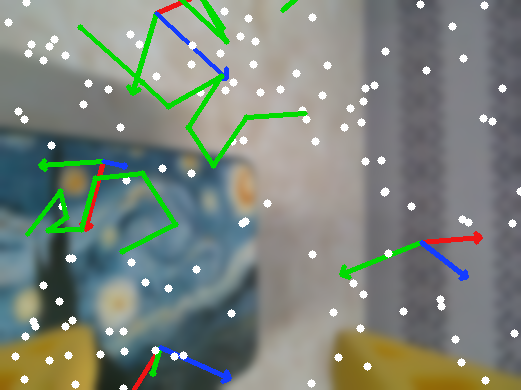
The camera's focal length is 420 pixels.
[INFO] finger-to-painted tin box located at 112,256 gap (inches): 4
